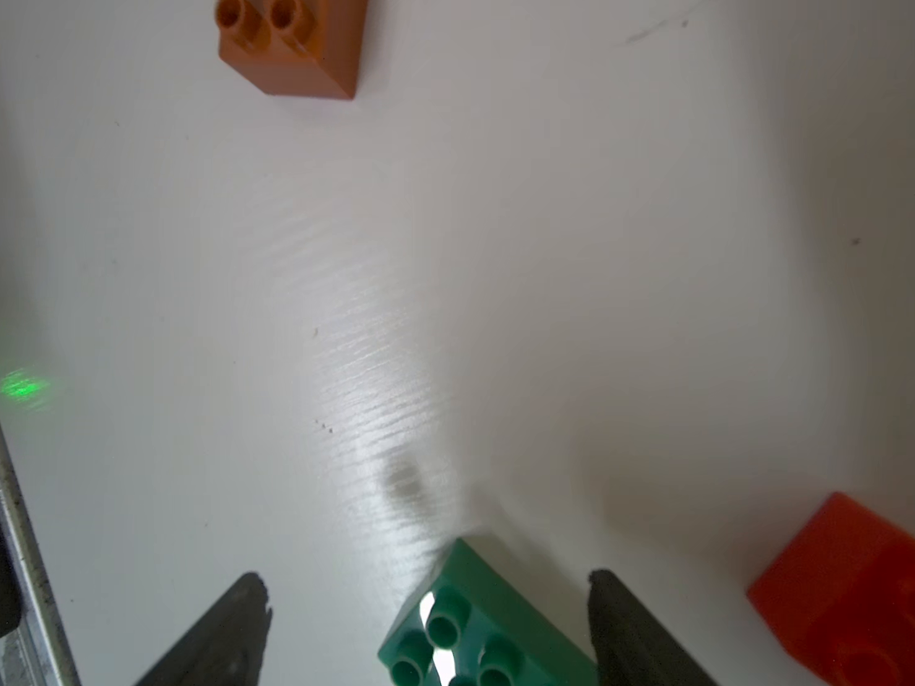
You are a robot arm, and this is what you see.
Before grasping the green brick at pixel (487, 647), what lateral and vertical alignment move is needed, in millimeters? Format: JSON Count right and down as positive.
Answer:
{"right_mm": 16, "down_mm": 16}
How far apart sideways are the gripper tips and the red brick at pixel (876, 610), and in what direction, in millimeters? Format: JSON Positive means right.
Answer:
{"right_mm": 87}
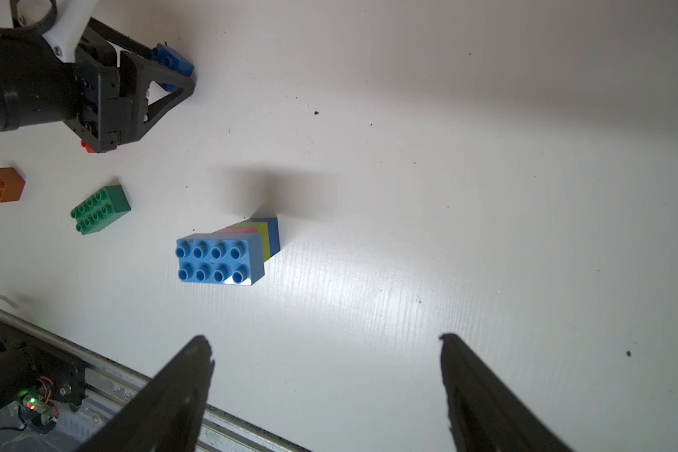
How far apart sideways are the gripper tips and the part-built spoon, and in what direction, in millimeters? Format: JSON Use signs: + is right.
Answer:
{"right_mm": -70}
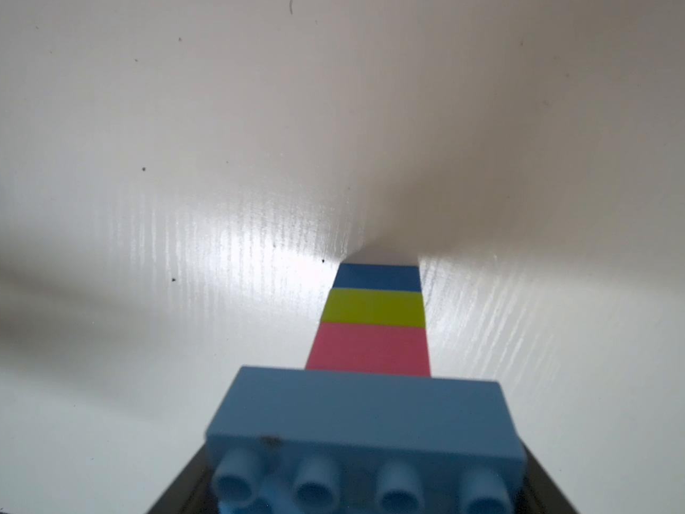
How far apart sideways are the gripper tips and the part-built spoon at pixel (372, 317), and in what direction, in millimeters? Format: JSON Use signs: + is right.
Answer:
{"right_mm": 5}
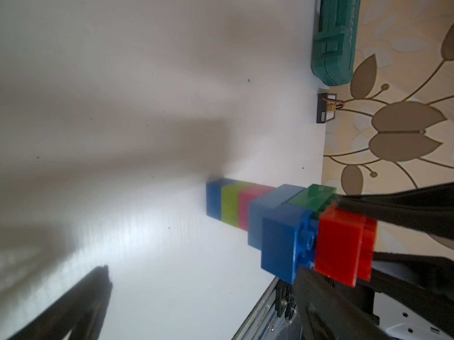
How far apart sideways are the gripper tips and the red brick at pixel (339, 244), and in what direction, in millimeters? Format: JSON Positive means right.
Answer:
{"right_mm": 78}
